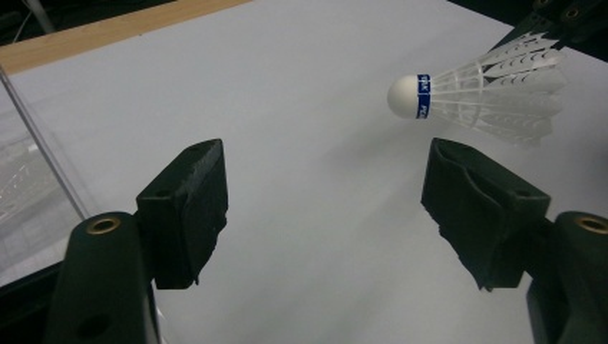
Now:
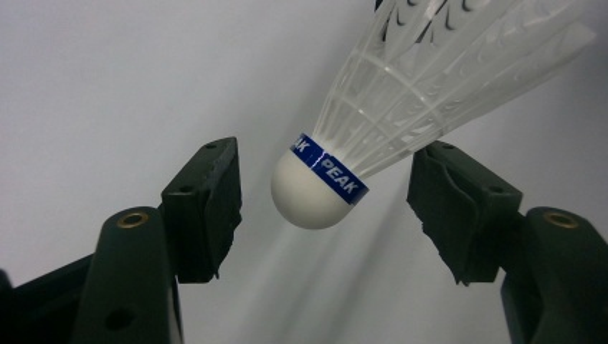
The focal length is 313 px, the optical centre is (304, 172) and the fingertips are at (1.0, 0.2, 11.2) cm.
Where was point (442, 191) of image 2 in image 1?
[462, 194]
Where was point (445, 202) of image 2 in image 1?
[465, 206]
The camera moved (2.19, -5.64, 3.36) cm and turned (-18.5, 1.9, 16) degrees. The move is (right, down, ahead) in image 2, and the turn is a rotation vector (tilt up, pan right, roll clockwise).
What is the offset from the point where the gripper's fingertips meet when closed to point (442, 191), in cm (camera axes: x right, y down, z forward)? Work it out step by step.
Same point in image 1: (462, 194)
Lens distortion: small
With the camera's turn undone = (462, 194) rotated by (18.5, -1.9, -16) degrees = (443, 47)
Shift in y = 47 - 191 = -144 px
Pixels from centre = 47 - 172 = -125 px
Depth = (focal length × move down - pixels from centre × move ahead) / shift = (313 × (-5.64) - (-125) × 3.36) / (-144) = (-1765.32 - (-420)) / (-144) = -1345.32 / (-144) = 9.3 cm
Right of the camera = (x - centre x) × depth / focal length = (442 - 304) × 9.3 / 313 = 4.1 cm
Down from the camera = (y - centre y) × depth / focal length = (191 - 172) × 9.3 / 313 = 0.6 cm
From the fingertips = (right, down, depth) - fingertips = (4.1, 0.6, 9.3) - (1.0, 0.2, 11.2) = (3.1, 0.4, -1.9) cm
Between the fingers? maybe
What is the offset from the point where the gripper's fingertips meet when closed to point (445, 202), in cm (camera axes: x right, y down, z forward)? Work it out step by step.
Same point in image 1: (465, 206)
Lens distortion: small
With the camera's turn undone = (465, 206) rotated by (18.5, -1.9, -16) degrees = (447, 59)
Shift in y = 59 - 202 = -143 px
Pixels from centre = 59 - 172 = -113 px
Depth = (focal length × move down - pixels from centre × move ahead) / shift = (313 × (-5.64) - (-113) × 3.36) / (-143) = (-1765.32 - (-379.68)) / (-143) = -1385.64 / (-143) = 9.7 cm
Right of the camera = (x - centre x) × depth / focal length = (445 - 304) × 9.7 / 313 = 4.4 cm
Down from the camera = (y - centre y) × depth / focal length = (202 - 172) × 9.7 / 313 = 0.9 cm
From the fingertips = (right, down, depth) - fingertips = (4.4, 0.9, 9.7) - (1.0, 0.2, 11.2) = (3.4, 0.7, -1.5) cm
Between the fingers? maybe
